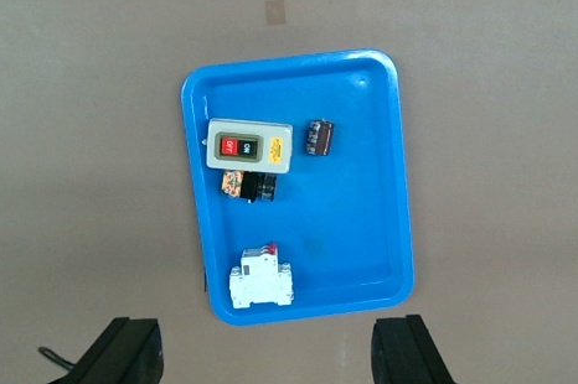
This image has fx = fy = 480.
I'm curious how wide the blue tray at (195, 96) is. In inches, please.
roughly 10.5 inches
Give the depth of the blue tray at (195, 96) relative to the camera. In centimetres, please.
roughly 57.9 centimetres
